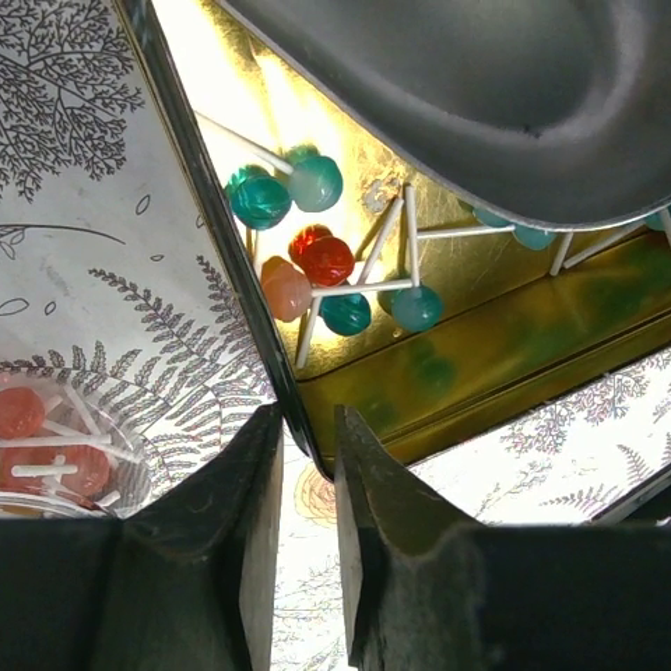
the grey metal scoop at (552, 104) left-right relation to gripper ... right
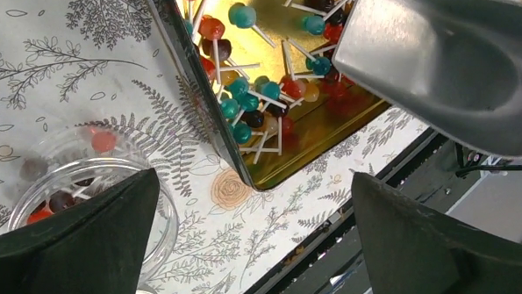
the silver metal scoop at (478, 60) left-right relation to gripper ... right
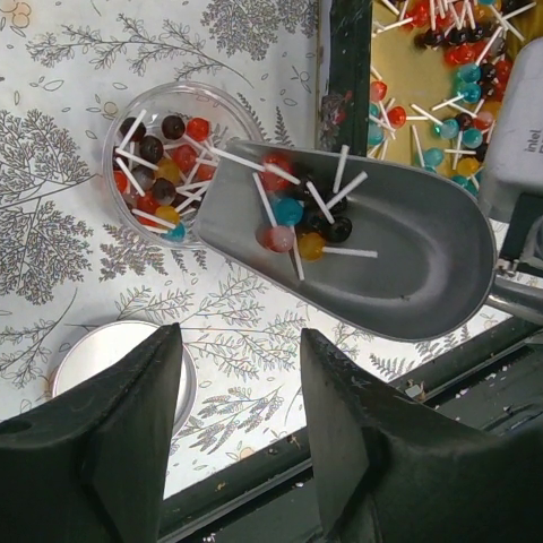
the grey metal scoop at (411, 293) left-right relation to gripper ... right
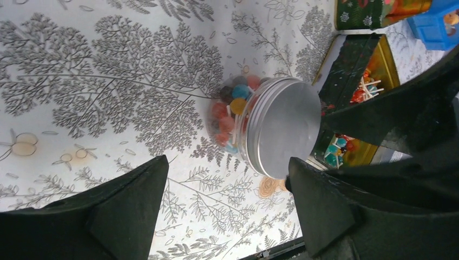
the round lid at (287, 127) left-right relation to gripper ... right
